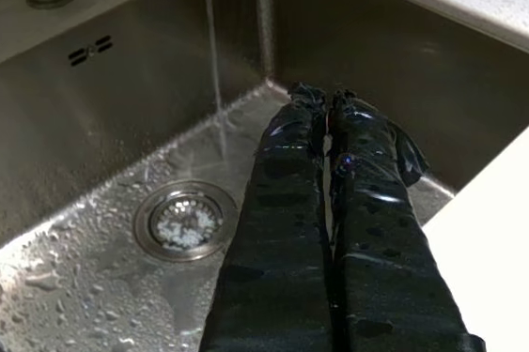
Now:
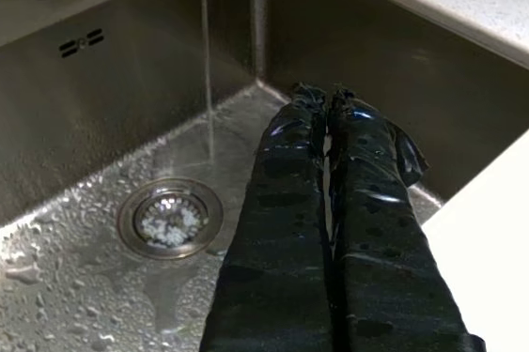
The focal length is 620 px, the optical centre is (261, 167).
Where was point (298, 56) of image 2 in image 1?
[306, 54]
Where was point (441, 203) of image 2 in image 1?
[453, 194]
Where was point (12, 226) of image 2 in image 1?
[30, 234]
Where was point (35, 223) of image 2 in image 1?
[52, 231]
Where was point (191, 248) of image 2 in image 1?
[206, 249]
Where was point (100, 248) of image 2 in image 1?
[116, 252]
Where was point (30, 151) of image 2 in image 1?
[44, 160]
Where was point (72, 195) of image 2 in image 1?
[88, 201]
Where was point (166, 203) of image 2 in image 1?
[181, 205]
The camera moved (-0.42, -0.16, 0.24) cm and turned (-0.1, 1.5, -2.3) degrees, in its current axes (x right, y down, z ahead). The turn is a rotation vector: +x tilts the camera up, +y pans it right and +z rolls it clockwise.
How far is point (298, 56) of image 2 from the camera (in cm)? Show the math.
In image 1: (306, 54)
Lens distortion: small
With the camera's turn undone = (306, 54) rotated by (0.1, -1.5, 2.3) degrees = (294, 55)
Disparity in x = 294 − 298 = -4 px, too small to triangulate
Depth by eye ≈ 76.2 cm
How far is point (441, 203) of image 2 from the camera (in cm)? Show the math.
In image 1: (453, 194)
Lens distortion: small
With the camera's turn undone = (453, 194) rotated by (0.1, -1.5, 2.3) degrees = (434, 200)
Disparity in x = 434 − 441 = -7 px, too small to triangulate
Depth by eye ≈ 68.7 cm
